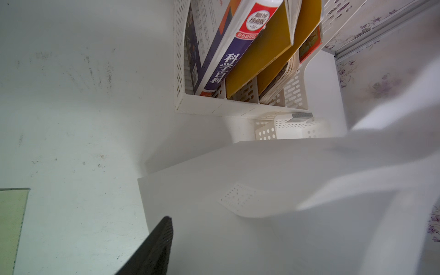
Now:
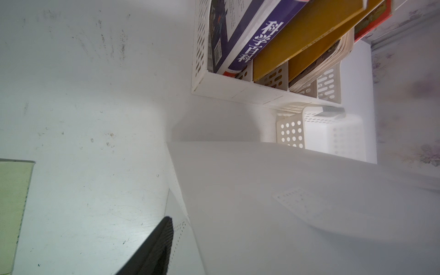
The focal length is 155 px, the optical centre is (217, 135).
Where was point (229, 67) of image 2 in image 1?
[205, 88]
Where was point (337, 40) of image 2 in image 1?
[286, 63]
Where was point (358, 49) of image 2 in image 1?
[322, 60]
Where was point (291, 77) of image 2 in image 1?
[260, 91]
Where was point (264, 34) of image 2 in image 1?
[227, 62]
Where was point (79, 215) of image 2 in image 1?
[73, 235]
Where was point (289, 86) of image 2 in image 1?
[259, 99]
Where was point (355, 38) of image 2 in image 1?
[300, 60]
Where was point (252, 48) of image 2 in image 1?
[220, 73]
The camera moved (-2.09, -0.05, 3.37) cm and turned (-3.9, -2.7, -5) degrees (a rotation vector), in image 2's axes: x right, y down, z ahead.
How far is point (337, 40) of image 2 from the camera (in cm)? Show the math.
Same point in image 1: (286, 63)
Lens distortion: small, but non-square pixels can throw off triangulation
Depth by eye ≈ 18.7 cm
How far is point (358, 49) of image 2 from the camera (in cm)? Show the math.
Same point in image 1: (322, 60)
Lens distortion: small, but non-square pixels can throw off triangulation
Depth by eye ≈ 56.5 cm
